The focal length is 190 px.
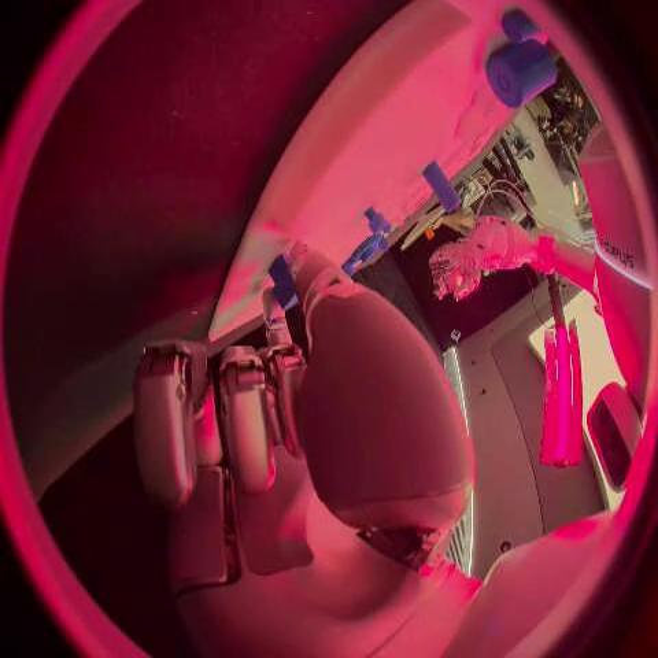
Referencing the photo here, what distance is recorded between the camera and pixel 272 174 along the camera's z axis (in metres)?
0.068

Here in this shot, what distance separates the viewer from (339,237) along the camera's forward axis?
164mm

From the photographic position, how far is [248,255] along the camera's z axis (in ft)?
0.317

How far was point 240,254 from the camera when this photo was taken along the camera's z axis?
9.1cm

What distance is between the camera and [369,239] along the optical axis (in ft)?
0.839
